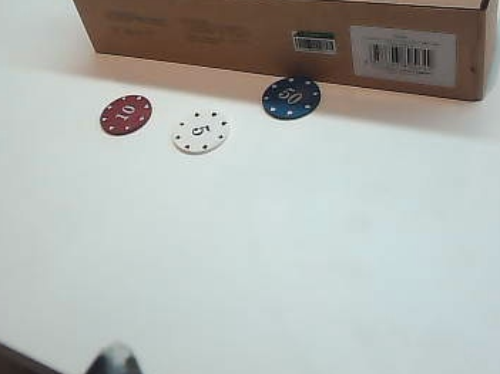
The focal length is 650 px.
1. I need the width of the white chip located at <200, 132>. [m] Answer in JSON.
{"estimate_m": 0.038}
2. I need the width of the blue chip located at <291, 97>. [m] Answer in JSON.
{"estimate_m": 0.039}
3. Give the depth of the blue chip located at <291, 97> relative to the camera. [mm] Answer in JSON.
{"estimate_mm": 429}
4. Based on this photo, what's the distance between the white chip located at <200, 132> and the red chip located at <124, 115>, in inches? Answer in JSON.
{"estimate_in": 2.5}
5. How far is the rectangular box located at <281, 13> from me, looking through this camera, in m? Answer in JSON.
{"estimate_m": 0.410}
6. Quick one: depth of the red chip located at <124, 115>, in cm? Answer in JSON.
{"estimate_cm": 46.2}
